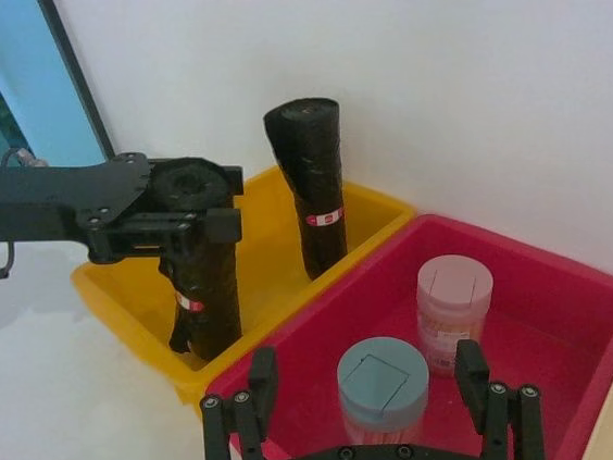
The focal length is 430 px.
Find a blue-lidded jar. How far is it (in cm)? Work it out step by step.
Pixel: (374, 387)
Edge pixels: (340, 391), (429, 386)
Size in the image = sqrt((429 - 340)**2 + (391 - 386)**2) = 89 px
True size ~ 4.5 cm
Depth = focal length * true size / size in the image = 430 * 4.5 / 89 = 21.7 cm
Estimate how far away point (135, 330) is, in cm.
28.1
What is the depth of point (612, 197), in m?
0.260
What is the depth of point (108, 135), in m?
0.801
